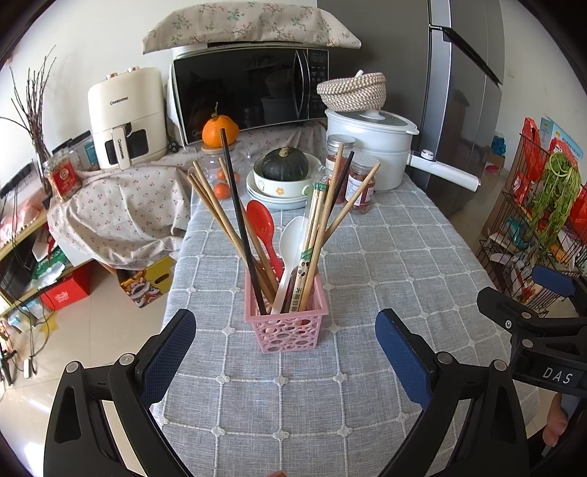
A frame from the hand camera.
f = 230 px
**So how far away from us is point [447, 209] in this picture?**
About 87.6 centimeters.

**So how far away from us is point [350, 68] in this picture?**
About 62.9 centimeters.

**So how far away from us is point [311, 220] in this picture?**
About 21.3 centimeters.

**So how far away from us is point [432, 232] in this picture?**
About 42.1 centimeters.

**So how far away from us is point [239, 242] in this picture?**
About 22.3 centimeters.

**So how far away from us is point [172, 233] in this picture?**
About 63.6 centimeters.

**Give me the depth of point [243, 369].**
It's about 24.9 centimeters away.

